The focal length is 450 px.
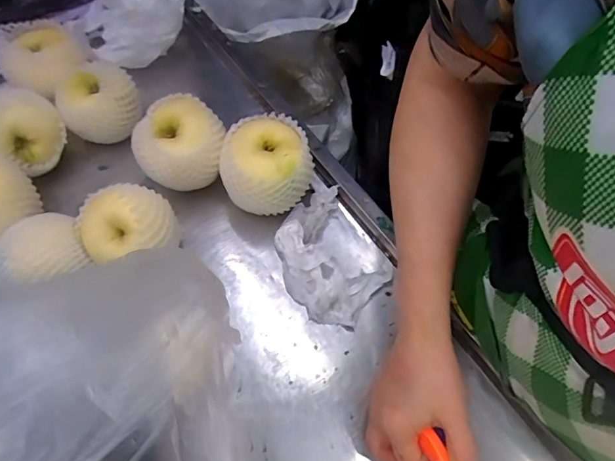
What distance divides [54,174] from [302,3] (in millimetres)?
537

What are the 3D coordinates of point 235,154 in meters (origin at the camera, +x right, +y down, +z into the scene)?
(-0.075, -0.079, 0.466)

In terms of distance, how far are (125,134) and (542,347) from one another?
0.479 m

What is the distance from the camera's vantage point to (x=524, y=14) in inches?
8.84

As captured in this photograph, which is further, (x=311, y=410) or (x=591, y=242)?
(x=311, y=410)

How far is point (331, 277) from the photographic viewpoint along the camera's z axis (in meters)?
0.486

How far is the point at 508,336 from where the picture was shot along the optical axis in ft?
1.183

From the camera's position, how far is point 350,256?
511mm

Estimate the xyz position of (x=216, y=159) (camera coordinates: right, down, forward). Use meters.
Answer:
(-0.099, -0.078, 0.486)

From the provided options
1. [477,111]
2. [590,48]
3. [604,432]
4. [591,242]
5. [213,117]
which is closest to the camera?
[590,48]

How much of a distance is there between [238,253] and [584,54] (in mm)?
374

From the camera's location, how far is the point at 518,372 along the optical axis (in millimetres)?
361

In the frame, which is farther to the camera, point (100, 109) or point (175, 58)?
point (175, 58)

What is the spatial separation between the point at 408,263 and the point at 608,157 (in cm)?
18.4

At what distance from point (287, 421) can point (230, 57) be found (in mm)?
485

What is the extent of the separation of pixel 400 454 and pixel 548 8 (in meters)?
0.316

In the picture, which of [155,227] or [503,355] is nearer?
[503,355]

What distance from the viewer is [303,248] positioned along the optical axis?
479mm

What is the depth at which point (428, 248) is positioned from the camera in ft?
1.176

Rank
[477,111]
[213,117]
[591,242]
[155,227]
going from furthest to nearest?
[213,117] → [155,227] → [477,111] → [591,242]

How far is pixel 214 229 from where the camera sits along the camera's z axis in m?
0.513

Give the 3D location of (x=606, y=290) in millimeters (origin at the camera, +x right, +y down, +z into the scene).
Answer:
(143, 29, 225)

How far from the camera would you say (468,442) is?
329 millimetres
